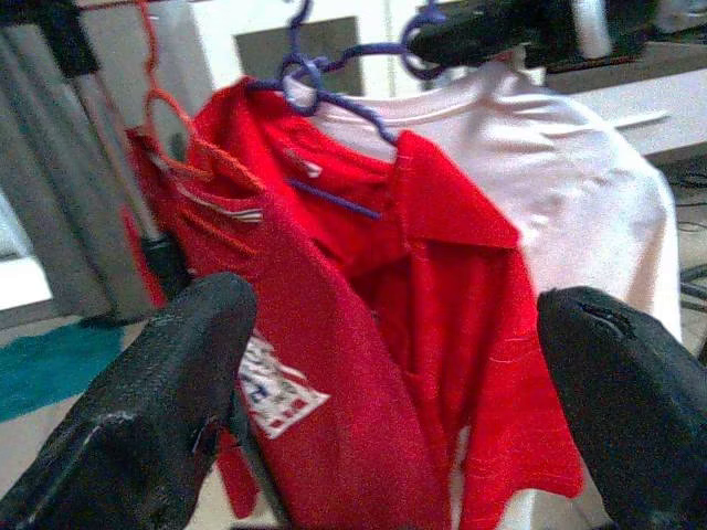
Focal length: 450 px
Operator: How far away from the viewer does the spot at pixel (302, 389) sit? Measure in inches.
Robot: 15.9 in
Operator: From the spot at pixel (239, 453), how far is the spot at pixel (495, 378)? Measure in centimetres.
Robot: 37.2 cm
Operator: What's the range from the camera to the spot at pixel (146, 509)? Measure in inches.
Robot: 2.5 in
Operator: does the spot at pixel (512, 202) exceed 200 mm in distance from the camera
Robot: yes
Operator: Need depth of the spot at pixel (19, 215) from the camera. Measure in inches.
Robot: 41.3 in
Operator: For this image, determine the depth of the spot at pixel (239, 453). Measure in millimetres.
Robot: 547 mm
